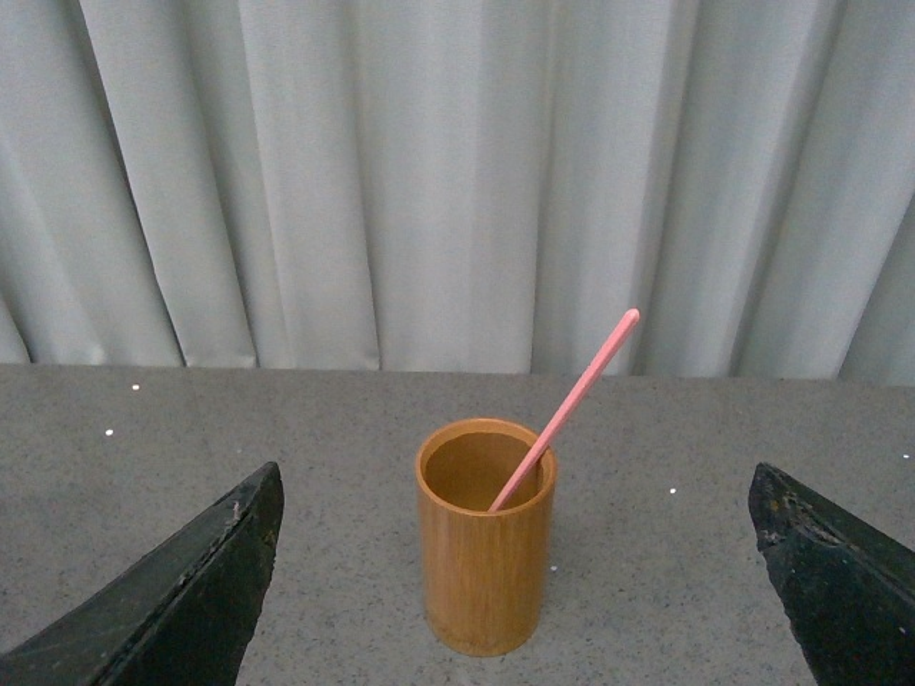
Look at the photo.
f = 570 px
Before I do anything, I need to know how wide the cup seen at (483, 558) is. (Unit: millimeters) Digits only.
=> 73
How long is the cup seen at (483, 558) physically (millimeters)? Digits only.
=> 147
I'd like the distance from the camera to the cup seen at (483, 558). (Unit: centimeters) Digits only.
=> 31.1
